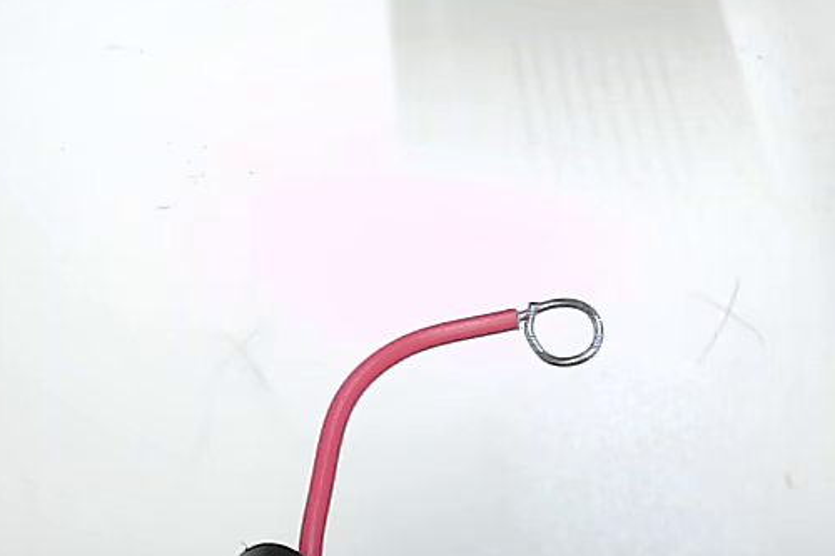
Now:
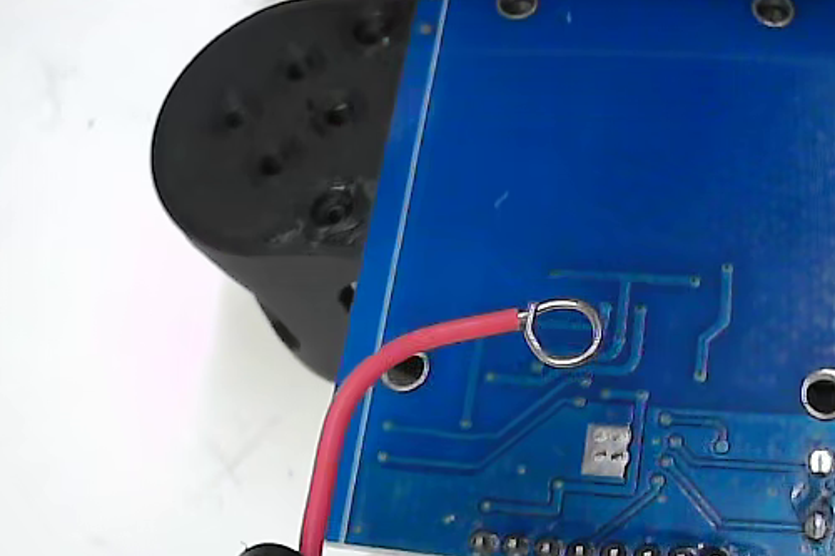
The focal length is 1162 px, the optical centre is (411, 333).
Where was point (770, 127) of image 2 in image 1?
out of view
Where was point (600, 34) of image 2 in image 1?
out of view
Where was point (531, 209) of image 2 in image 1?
out of view
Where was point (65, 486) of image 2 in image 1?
[74, 18]
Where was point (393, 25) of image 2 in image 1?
out of view
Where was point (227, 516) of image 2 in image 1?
[245, 1]
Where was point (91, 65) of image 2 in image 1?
out of view
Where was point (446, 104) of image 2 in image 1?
out of view
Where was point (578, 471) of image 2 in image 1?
out of view
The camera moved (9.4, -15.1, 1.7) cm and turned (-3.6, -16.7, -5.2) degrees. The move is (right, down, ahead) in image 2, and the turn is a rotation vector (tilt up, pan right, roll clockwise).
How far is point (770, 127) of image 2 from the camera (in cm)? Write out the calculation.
In image 1: out of view, so can't triangulate
Depth ≈ 19.0 cm
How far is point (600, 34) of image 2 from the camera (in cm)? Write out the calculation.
In image 1: out of view, so can't triangulate
Depth ≈ 20.7 cm
